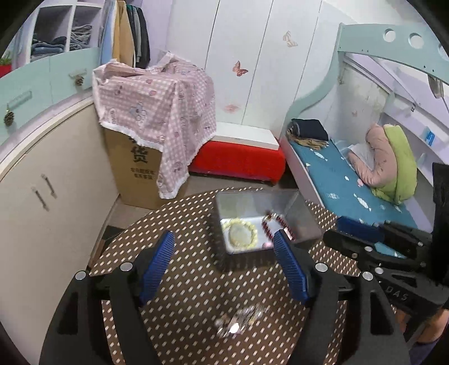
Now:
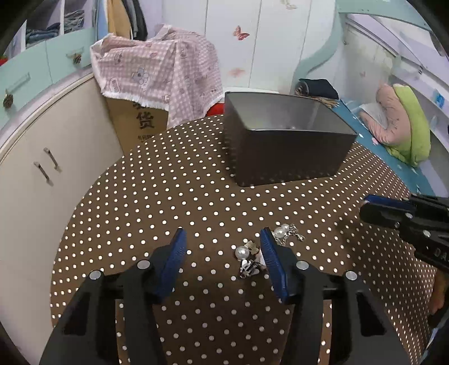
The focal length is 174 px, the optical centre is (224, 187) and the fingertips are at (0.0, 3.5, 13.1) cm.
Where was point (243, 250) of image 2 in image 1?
[219, 321]
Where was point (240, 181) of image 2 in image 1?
[220, 269]
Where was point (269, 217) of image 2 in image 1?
[240, 297]
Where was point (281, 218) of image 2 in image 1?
[249, 298]
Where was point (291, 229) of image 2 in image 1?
[255, 309]
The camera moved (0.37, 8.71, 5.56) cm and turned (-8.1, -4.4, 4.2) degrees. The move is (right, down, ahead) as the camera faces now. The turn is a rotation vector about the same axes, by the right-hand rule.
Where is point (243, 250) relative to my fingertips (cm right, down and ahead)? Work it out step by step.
In image 1: (219, 321)
Lens distortion: too large to triangulate
Depth ≈ 12.9 cm
Right of the camera = (x - centre x) × depth / focal length = (243 - 224) × 12.9 / 174 = 1.4 cm
Down from the camera = (y - centre y) × depth / focal length = (250 - 187) × 12.9 / 174 = 4.7 cm
Offset = (right, down, depth) - fingertips = (1.4, 4.7, 12.9) - (0.0, 3.5, 13.1) = (1.4, 1.2, -0.2) cm
Between the fingers? maybe
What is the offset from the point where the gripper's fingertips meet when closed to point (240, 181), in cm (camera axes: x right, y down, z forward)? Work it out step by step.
In image 1: (220, 269)
Lens distortion: too large to triangulate
Depth ≈ 17.7 cm
Right of the camera = (x - centre x) × depth / focal length = (240 - 224) × 17.7 / 174 = 1.6 cm
Down from the camera = (y - centre y) × depth / focal length = (181 - 187) × 17.7 / 174 = -0.6 cm
Offset = (right, down, depth) - fingertips = (1.6, -0.6, 17.7) - (0.0, 3.5, 13.1) = (1.6, -4.1, 4.6) cm
Between the fingers? no
